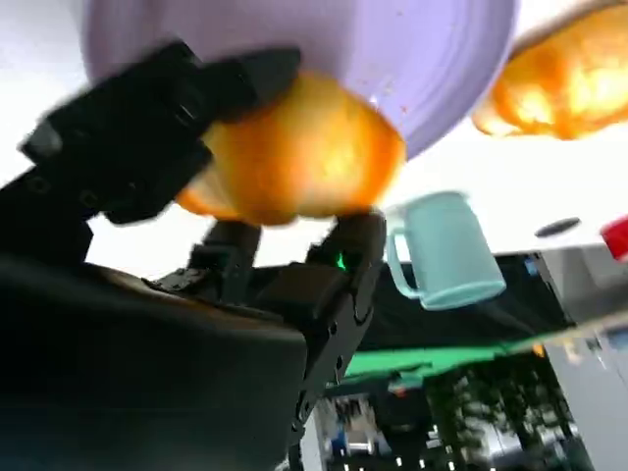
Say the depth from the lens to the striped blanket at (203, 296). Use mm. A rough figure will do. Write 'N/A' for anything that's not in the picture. N/A
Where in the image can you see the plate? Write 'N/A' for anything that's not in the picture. (422, 59)
